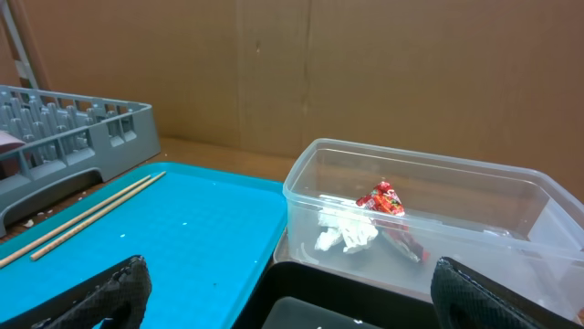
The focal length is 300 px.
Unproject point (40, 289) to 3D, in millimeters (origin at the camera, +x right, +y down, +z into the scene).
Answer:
(-258, 131, 304)

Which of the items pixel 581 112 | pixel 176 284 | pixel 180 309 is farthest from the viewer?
pixel 581 112

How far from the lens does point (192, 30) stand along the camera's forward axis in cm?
61.6

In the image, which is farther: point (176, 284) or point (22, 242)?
point (22, 242)

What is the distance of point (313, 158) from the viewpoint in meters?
0.42

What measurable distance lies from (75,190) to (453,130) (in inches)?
25.96

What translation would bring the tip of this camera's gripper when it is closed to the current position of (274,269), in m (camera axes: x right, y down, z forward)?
(-0.015, 0.071, 0.201)

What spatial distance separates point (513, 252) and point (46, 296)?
1.476 feet

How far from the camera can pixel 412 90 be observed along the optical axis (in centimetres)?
53.1

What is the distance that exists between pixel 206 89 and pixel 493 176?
56.3 cm

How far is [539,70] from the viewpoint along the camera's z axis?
0.46 metres

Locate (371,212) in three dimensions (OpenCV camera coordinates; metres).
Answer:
(0.081, 0.048, 0.291)

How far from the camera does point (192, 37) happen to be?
62.1cm

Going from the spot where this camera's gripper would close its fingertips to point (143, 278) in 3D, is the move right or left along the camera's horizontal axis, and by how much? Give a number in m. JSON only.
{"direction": "left", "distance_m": 0.046}

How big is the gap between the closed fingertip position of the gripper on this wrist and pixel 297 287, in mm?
229

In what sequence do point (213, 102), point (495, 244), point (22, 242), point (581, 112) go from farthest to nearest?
1. point (213, 102)
2. point (581, 112)
3. point (22, 242)
4. point (495, 244)

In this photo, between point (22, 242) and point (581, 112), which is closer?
point (22, 242)

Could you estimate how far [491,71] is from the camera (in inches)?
18.96

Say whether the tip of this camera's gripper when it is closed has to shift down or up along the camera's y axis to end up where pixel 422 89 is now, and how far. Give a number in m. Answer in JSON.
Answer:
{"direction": "up", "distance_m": 0.167}

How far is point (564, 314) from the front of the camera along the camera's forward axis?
27.7 cm

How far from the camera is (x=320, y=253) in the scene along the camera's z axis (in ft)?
1.11

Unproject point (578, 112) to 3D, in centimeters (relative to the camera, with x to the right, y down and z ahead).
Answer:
(46.1, -8.0, 46.8)

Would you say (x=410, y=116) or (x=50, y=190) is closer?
(x=50, y=190)

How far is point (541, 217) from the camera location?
36.4cm

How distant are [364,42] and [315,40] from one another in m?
0.09

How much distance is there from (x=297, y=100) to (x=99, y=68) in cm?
52.4

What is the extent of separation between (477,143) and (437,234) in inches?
13.44
